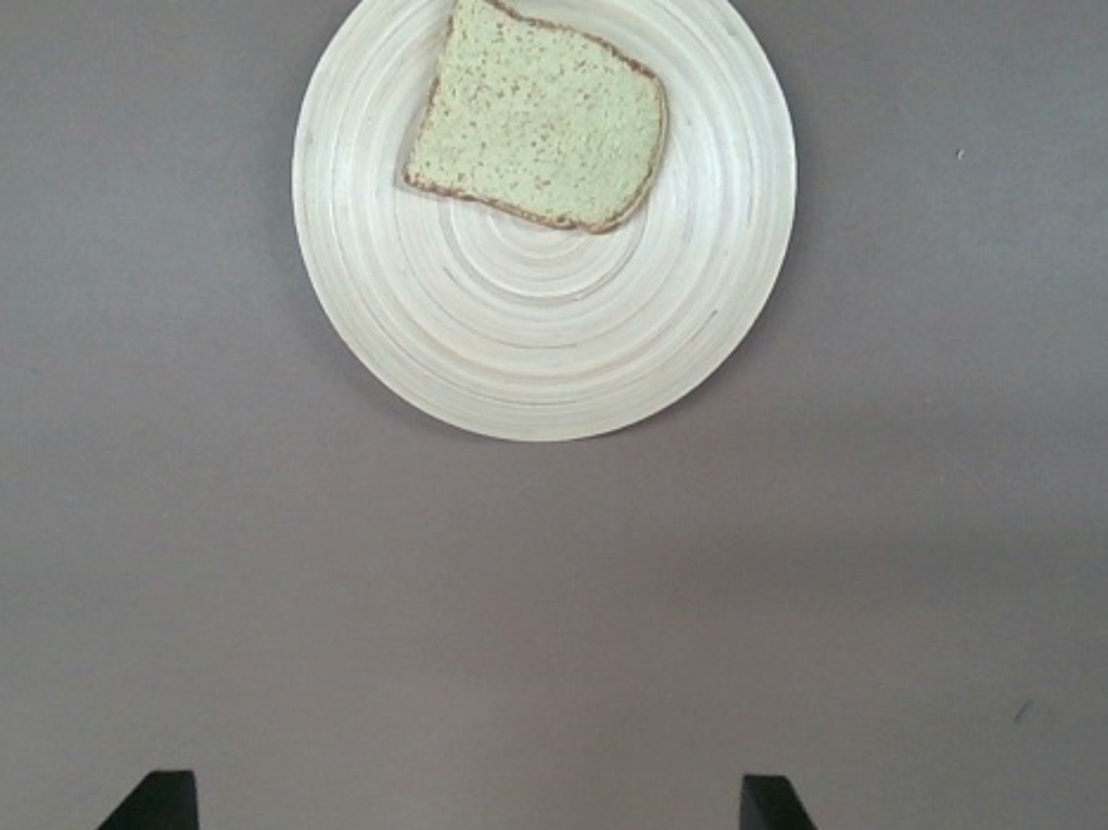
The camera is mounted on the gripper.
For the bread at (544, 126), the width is 142 millimeters.
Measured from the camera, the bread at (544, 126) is 553 millimeters away.
